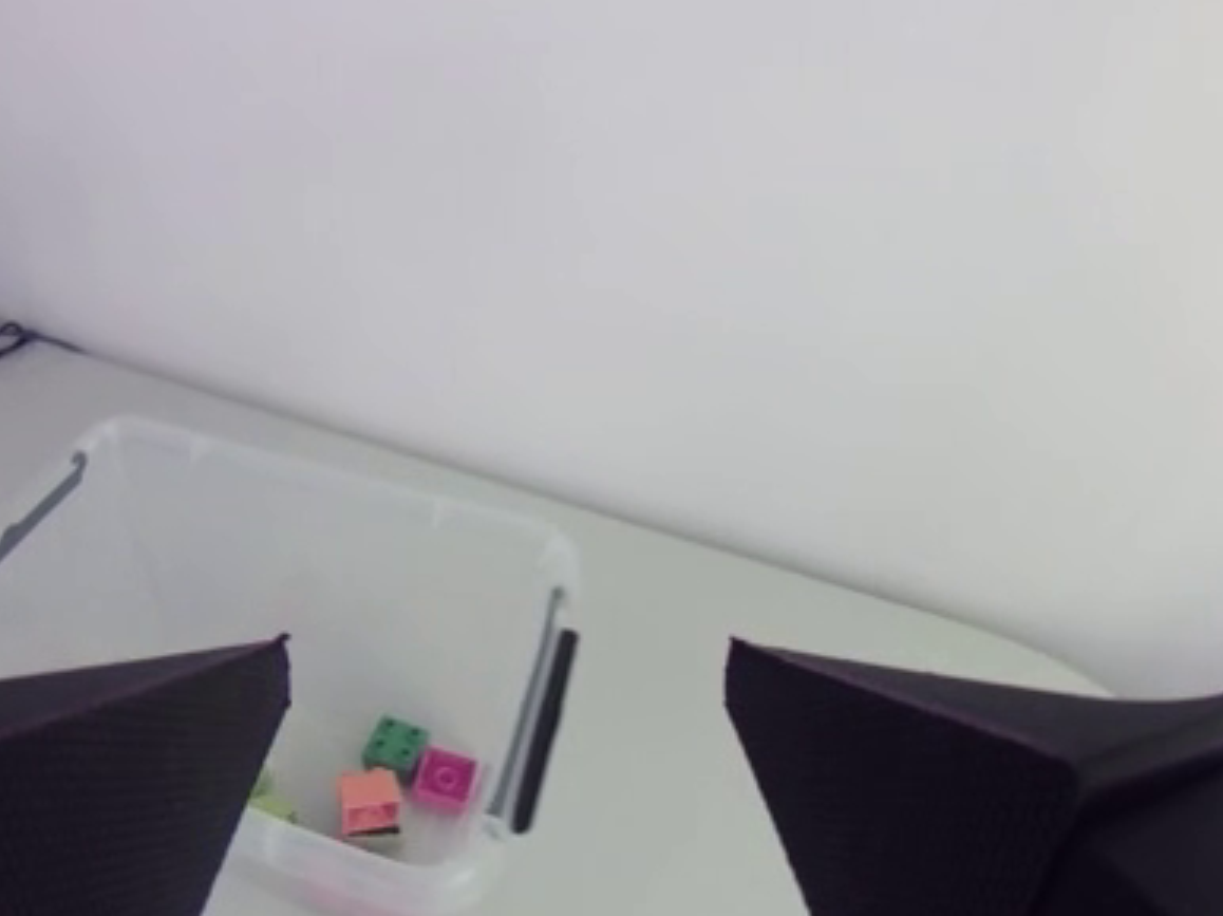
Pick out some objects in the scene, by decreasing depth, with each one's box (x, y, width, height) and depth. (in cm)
green toy block: [361, 716, 67, 67], 39.8 cm
pink toy block: [412, 748, 66, 67], 38.8 cm
pink toy block: [339, 767, 63, 67], 34.2 cm

